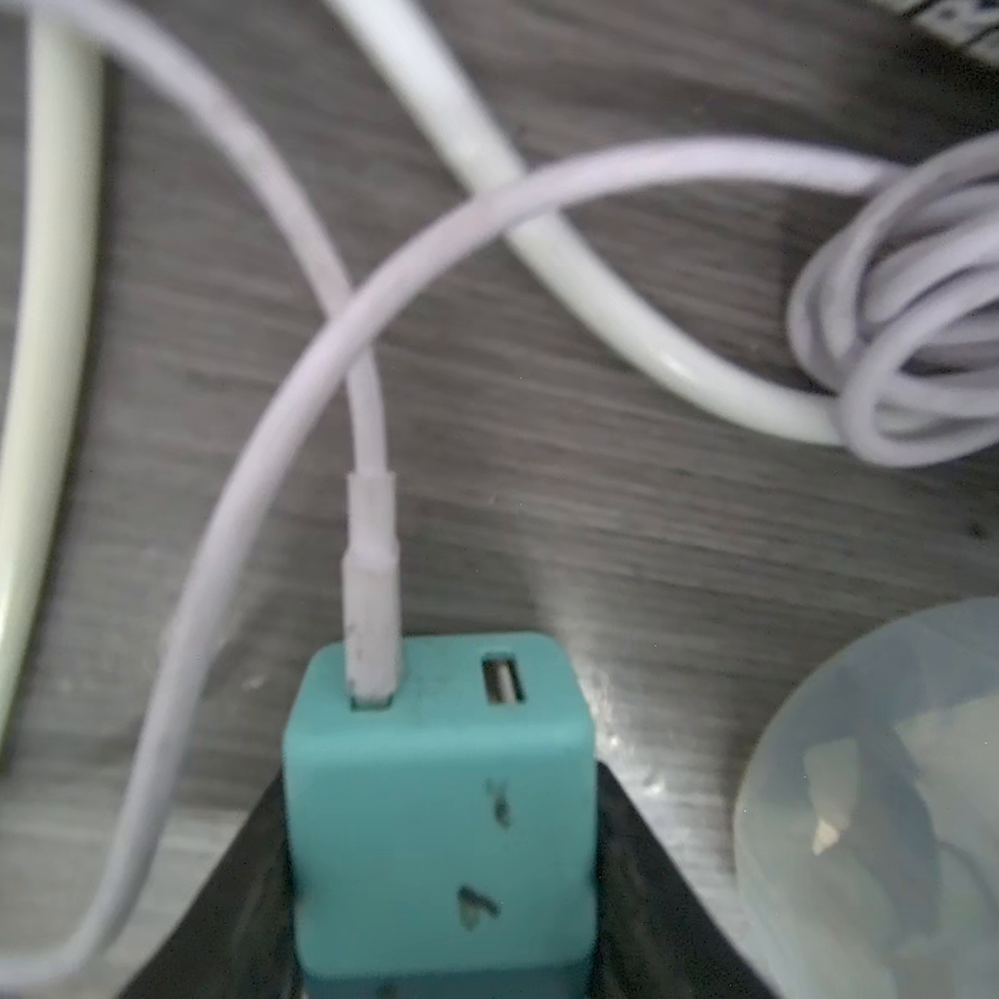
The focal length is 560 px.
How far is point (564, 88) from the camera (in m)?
0.070
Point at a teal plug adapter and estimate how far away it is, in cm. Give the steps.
Location: (396, 764)
Opposite edges: (286, 816), (596, 816)
Apparent span = 596 - 286 = 310 px
Physical span ≈ 3.8 cm
Depth = focal length × physical span / apparent span = 560 × 3.8 / 310 = 6.9 cm
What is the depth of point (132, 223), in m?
0.069
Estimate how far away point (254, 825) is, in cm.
7.7
